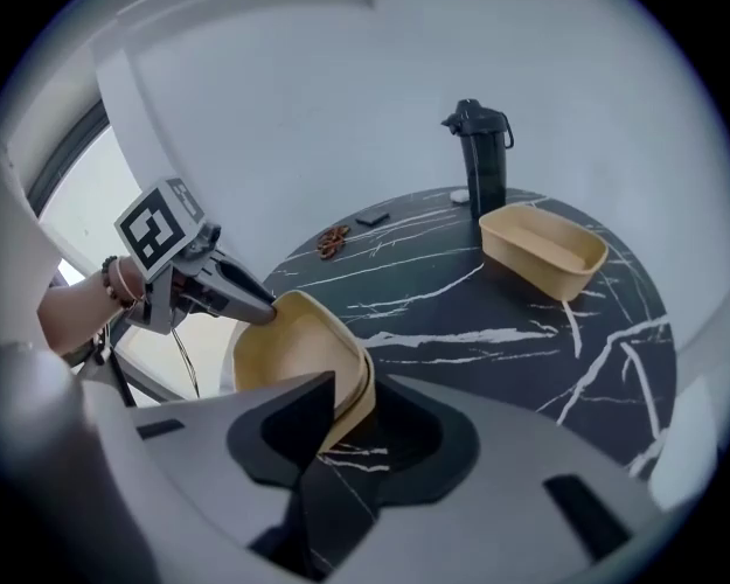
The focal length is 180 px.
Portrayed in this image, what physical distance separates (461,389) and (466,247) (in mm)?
218

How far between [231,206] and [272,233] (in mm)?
149

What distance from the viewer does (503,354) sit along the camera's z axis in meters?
0.132

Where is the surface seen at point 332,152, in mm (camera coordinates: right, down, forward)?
(-104, -455, 477)

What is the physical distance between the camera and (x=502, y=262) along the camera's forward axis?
0.203m

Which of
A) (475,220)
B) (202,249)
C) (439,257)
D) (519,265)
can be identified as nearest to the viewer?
(202,249)

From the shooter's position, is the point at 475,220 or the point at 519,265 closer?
the point at 519,265

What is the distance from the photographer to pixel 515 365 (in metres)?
0.121

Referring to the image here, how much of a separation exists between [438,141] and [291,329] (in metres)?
0.863

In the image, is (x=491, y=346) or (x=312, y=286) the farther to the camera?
(x=312, y=286)

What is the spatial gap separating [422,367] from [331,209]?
573mm

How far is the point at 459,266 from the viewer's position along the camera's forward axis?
231mm

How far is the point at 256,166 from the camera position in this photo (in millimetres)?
390

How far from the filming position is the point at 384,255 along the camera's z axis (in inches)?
12.59

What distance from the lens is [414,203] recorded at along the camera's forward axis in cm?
47.9

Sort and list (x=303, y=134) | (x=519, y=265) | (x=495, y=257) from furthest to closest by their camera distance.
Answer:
(x=303, y=134)
(x=495, y=257)
(x=519, y=265)

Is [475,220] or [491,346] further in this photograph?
[475,220]

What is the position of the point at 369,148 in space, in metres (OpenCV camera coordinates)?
(0.019, -0.508, 0.522)

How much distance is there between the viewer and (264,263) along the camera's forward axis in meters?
0.533

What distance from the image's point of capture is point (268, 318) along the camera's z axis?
190 mm

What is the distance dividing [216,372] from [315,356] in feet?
0.804

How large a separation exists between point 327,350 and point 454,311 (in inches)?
5.68

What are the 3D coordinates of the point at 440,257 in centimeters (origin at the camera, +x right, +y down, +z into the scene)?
(11.9, -5.4, 26.0)
